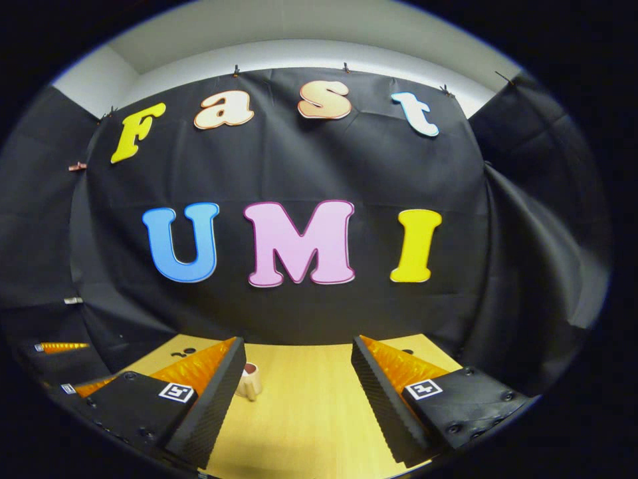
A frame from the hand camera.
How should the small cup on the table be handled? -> Grip gently and keep upright
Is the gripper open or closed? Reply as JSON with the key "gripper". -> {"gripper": "open"}
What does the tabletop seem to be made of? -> The tabletop seems to be made of light-coloured wood.
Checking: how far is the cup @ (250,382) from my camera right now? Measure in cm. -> About 42.6 centimetres.
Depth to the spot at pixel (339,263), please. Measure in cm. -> Estimated at 70.4 centimetres.
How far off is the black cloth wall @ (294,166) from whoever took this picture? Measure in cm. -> Around 65.5 centimetres.
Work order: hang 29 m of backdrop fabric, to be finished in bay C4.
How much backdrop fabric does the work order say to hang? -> 29 m
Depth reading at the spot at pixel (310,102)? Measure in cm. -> 63.6 centimetres from the camera.
